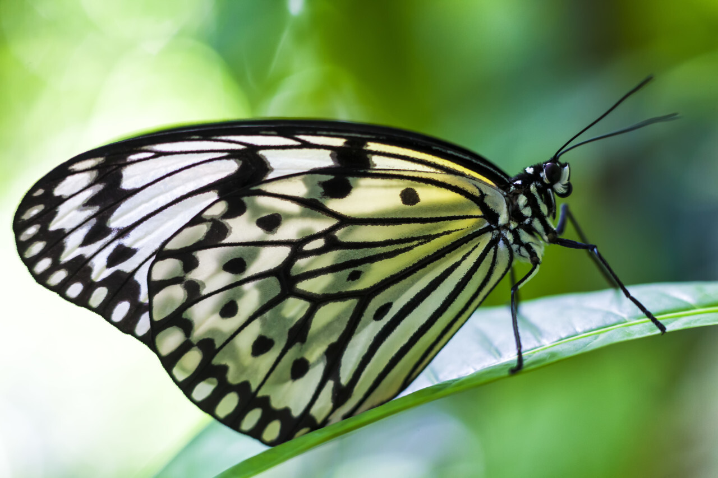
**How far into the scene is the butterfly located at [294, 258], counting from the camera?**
Depth: 73 millimetres.

